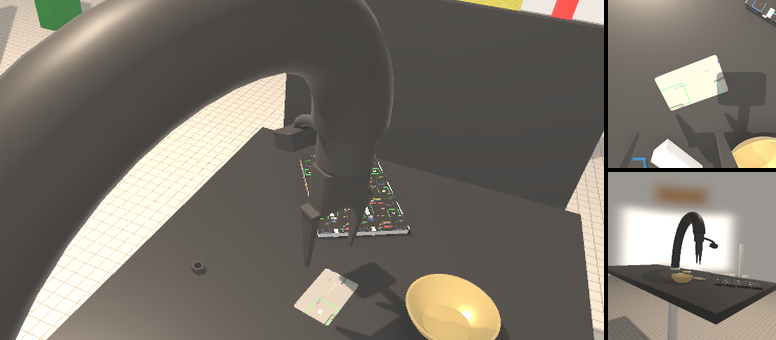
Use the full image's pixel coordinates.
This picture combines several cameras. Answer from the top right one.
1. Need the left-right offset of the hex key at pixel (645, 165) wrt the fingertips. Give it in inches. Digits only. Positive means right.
-2.6
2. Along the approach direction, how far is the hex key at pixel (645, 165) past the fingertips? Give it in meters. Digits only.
0.082
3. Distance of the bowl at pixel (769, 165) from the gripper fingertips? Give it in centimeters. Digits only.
21.4
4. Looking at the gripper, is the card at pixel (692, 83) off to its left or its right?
right
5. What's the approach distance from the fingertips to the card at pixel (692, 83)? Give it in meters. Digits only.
0.087
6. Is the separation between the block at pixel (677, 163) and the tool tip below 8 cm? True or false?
False.
